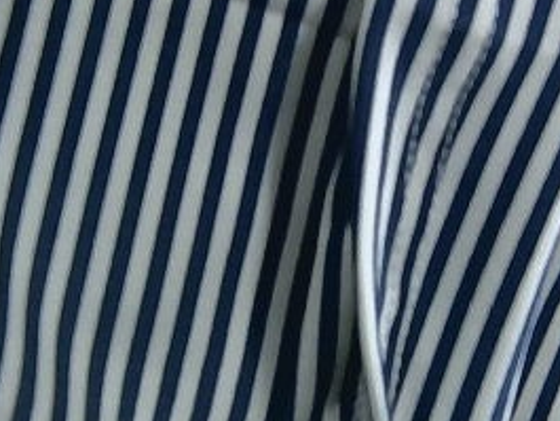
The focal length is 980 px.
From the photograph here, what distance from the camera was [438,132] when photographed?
16.3 cm

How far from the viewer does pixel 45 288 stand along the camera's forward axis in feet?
0.507

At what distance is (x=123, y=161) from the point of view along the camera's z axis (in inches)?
6.16

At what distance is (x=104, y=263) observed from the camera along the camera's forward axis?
157 mm

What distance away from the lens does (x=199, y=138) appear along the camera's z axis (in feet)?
0.522

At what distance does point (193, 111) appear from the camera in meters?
0.158

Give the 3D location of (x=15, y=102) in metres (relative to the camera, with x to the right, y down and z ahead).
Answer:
(-0.041, -0.017, 0.153)

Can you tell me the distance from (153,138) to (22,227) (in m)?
0.025

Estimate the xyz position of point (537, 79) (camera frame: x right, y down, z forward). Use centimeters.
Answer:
(4.3, -2.2, 16.1)

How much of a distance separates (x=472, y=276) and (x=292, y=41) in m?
0.050

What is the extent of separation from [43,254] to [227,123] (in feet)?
0.118

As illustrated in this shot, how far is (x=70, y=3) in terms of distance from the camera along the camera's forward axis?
15.4 centimetres

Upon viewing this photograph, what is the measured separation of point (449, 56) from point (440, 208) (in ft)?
0.084

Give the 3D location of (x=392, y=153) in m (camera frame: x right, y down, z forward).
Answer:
(0.019, -0.009, 0.161)

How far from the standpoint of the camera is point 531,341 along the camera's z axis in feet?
0.562

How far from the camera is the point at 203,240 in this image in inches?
6.30
